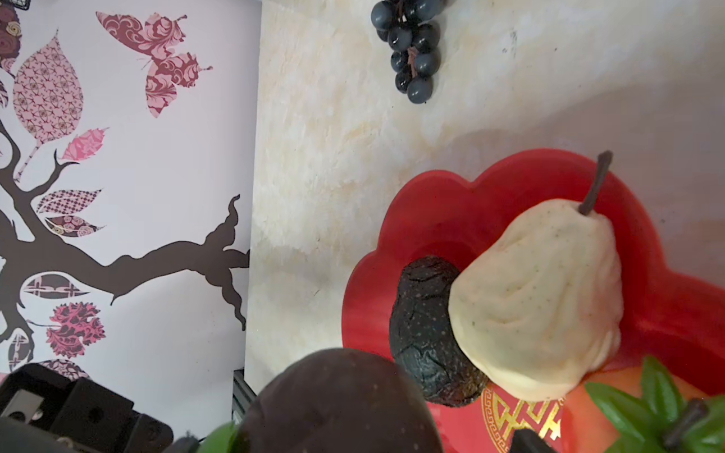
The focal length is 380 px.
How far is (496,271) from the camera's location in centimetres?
15.2

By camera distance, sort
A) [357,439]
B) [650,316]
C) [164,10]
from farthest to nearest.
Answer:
[164,10]
[650,316]
[357,439]

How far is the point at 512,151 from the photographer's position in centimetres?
23.0

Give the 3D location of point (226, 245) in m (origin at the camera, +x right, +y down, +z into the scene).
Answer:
(-0.269, 0.036, 0.738)

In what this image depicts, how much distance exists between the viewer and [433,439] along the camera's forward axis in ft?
0.283

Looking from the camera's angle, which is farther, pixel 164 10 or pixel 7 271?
pixel 164 10

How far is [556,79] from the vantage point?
0.685 feet

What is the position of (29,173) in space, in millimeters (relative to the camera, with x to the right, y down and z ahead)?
(-520, -76, 581)

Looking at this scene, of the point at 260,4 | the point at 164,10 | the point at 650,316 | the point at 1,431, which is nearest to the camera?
the point at 1,431

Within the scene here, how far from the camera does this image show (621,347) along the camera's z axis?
0.149 metres

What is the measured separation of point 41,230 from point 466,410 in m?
0.678

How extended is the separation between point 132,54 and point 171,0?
122 millimetres

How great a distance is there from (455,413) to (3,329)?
68.0 cm

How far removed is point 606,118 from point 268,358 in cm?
53.6

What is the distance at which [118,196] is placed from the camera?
0.645m

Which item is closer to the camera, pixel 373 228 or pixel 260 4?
pixel 373 228

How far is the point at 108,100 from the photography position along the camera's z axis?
64.3 centimetres

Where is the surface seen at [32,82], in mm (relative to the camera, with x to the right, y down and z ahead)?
(-517, -209, 588)

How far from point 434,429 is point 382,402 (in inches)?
0.58

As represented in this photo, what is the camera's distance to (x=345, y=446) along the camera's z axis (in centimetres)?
7.9

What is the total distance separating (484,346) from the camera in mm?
153

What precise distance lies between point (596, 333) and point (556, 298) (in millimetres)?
20
